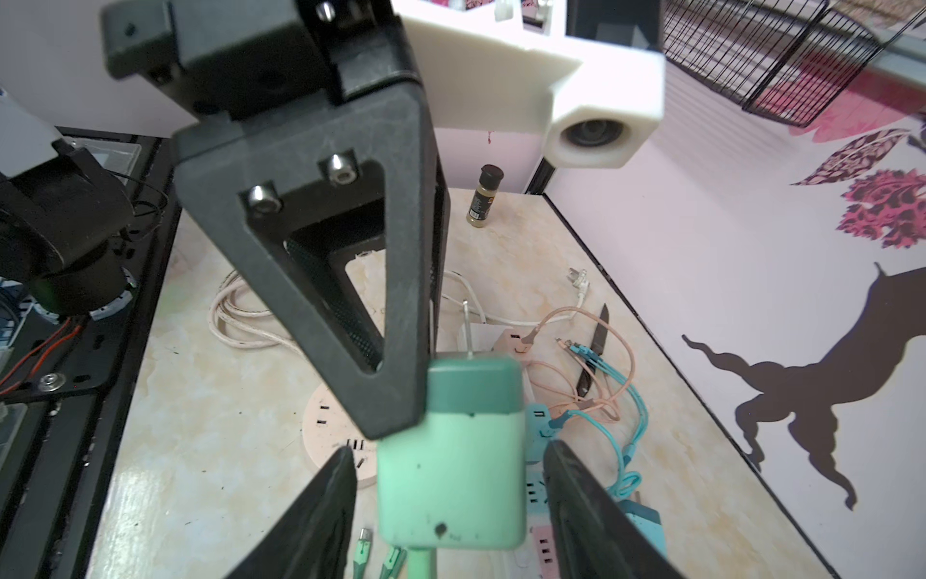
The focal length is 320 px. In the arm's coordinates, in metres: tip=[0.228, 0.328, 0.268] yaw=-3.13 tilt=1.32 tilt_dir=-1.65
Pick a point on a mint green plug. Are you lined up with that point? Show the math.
Mint green plug: pixel (451, 465)
Going straight down, the gripper lands at: (453, 463)
Gap right in the image ≈ -0.005 m
Gap up in the image ≈ -0.006 m
Image right, in the arm's axes = (cos(yaw), sin(yaw)) = (cos(-3.13), sin(-3.13)) = (-1.000, -0.012)
Image up, in the arm's axes = (-sin(yaw), cos(yaw)) = (0.012, -1.000)
Move = gap right · image right + gap up · image up = -0.005 · (-1.000, -0.012) + (-0.006) · (0.012, -1.000) = (0.005, 0.006) m
New position = tip + move = (0.228, 0.328) + (0.005, 0.006) = (0.233, 0.334) m
Length of the move = √(0.005² + 0.006²) = 0.008 m
Lined up (within 0.02 m)? 0.008 < 0.02, so yes
